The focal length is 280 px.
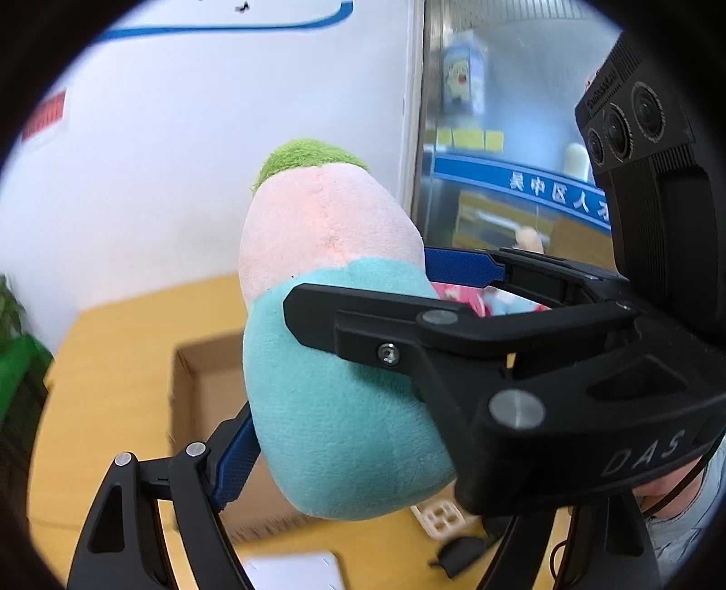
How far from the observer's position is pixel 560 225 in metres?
0.642

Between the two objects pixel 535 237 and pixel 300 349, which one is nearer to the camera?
pixel 300 349

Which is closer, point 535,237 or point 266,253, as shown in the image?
point 266,253

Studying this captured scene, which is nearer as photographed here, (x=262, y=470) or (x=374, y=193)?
(x=374, y=193)

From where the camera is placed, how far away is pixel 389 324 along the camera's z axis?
62 millimetres

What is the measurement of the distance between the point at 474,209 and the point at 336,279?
996mm

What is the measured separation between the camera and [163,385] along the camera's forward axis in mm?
429

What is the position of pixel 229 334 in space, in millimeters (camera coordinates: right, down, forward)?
(-250, 35, 471)

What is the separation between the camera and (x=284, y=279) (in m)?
0.093

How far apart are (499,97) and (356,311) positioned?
102.7cm

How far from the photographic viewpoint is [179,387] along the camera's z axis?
364 millimetres

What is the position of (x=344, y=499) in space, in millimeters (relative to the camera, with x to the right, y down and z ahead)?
(-6, 55, 70)

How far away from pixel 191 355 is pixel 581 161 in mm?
1048

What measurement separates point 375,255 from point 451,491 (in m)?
0.368

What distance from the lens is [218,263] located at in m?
0.844

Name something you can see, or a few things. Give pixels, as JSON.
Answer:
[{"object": "plush pig", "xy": [336, 363]}]

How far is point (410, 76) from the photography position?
781 mm

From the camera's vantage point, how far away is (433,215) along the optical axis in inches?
43.65
